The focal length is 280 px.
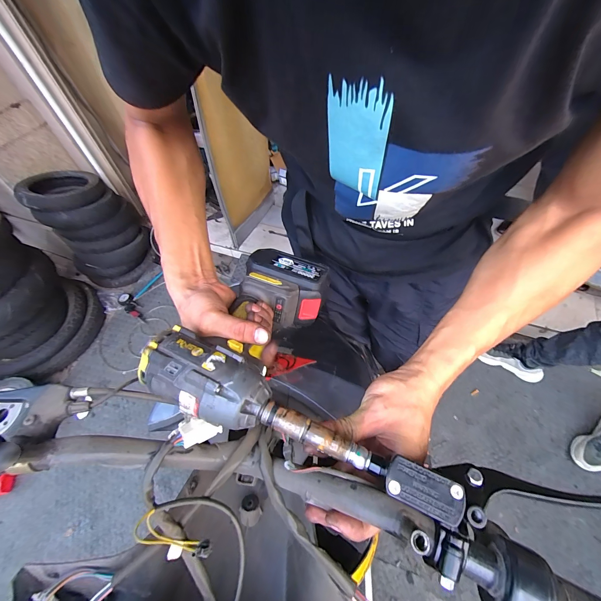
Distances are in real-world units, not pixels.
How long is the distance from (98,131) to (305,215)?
5.405ft

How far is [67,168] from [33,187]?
31.3 centimetres

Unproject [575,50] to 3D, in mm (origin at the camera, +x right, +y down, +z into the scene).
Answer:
(148, -135, 153)

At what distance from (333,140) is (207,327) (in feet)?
0.690

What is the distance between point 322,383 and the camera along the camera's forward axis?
382 millimetres

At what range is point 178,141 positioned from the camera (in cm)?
36.7

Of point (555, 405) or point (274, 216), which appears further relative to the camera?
point (274, 216)

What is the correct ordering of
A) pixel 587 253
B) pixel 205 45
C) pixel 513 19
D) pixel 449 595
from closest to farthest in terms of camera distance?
1. pixel 513 19
2. pixel 205 45
3. pixel 587 253
4. pixel 449 595

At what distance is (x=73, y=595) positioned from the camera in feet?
0.896

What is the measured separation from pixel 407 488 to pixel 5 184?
188.7 cm

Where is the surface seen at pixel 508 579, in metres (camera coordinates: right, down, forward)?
(0.128, 0.172, 0.175)

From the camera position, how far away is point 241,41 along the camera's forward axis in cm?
20.1

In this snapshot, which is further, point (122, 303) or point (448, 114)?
point (122, 303)

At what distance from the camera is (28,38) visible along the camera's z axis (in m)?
1.141

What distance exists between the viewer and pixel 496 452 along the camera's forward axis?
108.9 cm

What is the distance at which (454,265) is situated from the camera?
1.584 feet

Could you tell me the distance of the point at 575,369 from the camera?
1.250 meters

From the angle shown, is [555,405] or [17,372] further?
[17,372]

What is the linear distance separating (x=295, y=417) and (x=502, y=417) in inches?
51.58

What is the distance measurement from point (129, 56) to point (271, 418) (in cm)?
34.4

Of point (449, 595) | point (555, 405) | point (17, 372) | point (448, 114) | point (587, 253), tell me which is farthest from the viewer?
point (17, 372)

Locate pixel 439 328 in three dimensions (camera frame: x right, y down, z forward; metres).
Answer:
(0.150, 0.030, 0.306)

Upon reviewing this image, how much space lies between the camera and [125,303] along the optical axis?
157.6 centimetres
